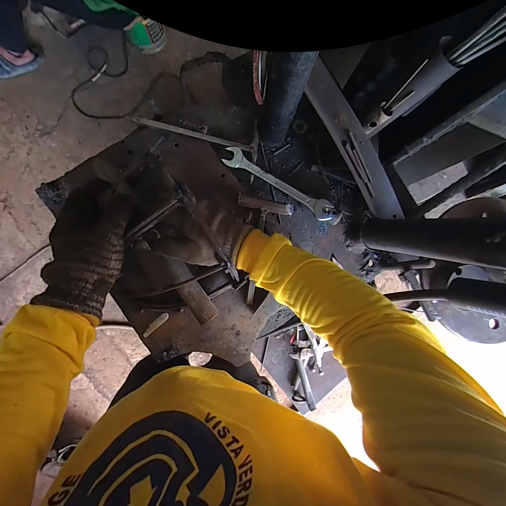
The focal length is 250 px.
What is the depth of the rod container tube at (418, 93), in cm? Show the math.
Edges: (449, 41), (365, 131)
Actual size ≈ 18.6 cm
Size in the image = sqrt((449 - 365)^2 + (131 - 41)^2) = 123 px
Depth = focal length * actual size / size in the image = 250 * 18.6 / 123 = 37.8 cm
